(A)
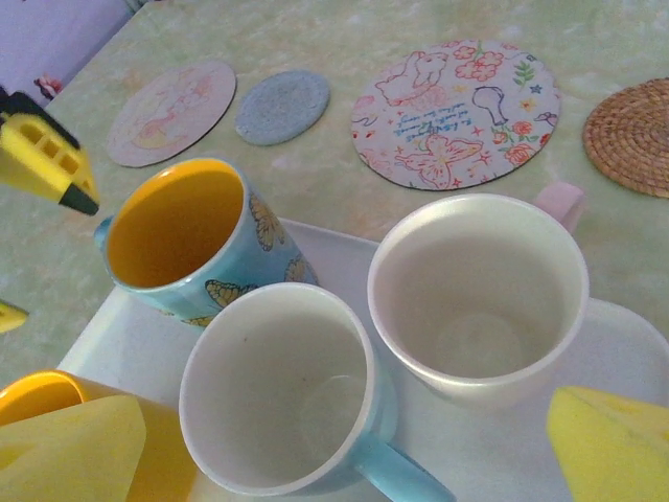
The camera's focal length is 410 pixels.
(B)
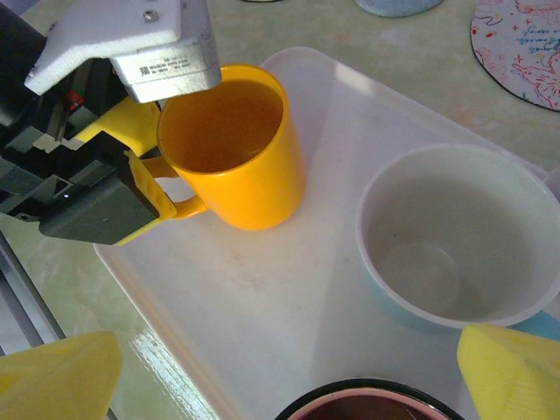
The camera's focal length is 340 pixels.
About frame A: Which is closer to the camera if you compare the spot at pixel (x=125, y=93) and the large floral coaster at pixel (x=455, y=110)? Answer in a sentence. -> Of the two, the spot at pixel (x=125, y=93) and the large floral coaster at pixel (x=455, y=110), the one nearest the camera is the large floral coaster at pixel (x=455, y=110).
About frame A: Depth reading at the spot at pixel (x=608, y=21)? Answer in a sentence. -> The image puts the spot at pixel (x=608, y=21) at a depth of 347 mm.
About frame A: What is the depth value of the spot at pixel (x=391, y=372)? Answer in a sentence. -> The image puts the spot at pixel (x=391, y=372) at a depth of 249 mm.
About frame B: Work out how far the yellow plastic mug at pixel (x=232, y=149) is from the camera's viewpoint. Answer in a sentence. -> The yellow plastic mug at pixel (x=232, y=149) has a depth from the camera of 279 mm.
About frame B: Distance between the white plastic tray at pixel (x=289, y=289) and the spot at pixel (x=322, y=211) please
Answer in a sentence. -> From the white plastic tray at pixel (x=289, y=289) to the spot at pixel (x=322, y=211) it is 66 mm.
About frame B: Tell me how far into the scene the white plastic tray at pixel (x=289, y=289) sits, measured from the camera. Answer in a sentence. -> Measured from the camera, the white plastic tray at pixel (x=289, y=289) is 249 mm away.
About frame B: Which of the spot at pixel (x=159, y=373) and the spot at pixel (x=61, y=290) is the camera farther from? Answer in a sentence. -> Looking at the spot at pixel (x=159, y=373) and the spot at pixel (x=61, y=290), the one further back is the spot at pixel (x=61, y=290).
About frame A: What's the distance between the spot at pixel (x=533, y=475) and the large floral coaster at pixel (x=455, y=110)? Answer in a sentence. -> From the spot at pixel (x=533, y=475) to the large floral coaster at pixel (x=455, y=110) it is 275 mm.
